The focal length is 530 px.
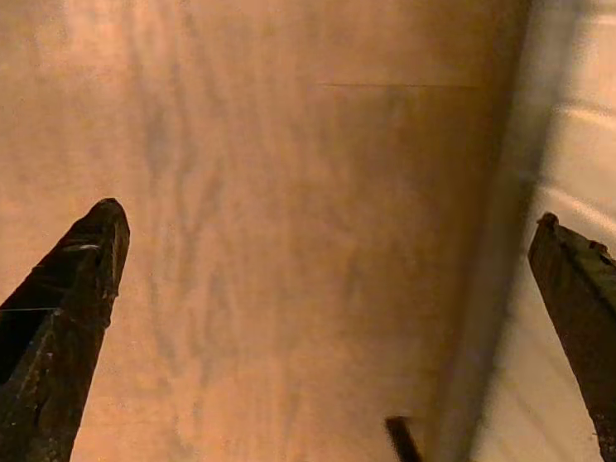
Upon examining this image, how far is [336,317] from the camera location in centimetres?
47.9

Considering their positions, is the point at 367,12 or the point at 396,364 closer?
the point at 367,12

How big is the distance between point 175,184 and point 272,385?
0.706 ft

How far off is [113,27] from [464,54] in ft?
0.818

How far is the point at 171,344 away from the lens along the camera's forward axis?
0.455 meters

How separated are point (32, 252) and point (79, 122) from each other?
110mm

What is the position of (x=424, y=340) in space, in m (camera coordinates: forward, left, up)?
(0.510, -0.109, -0.105)

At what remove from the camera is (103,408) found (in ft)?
1.534

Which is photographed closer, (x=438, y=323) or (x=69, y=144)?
(x=69, y=144)

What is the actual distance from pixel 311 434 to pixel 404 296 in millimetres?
175

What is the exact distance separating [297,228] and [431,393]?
23.8 cm

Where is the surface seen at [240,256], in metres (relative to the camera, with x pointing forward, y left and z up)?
(0.435, 0.057, -0.021)

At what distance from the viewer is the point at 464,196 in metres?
0.455

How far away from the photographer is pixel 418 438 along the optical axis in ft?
1.756

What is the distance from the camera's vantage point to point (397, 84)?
40.5cm

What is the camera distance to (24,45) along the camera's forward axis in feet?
1.125

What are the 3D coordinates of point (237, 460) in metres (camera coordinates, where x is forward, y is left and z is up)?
(0.526, 0.073, -0.233)

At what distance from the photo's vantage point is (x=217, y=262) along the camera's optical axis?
43.3cm

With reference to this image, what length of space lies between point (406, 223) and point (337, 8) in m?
0.178

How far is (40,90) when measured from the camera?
355 millimetres
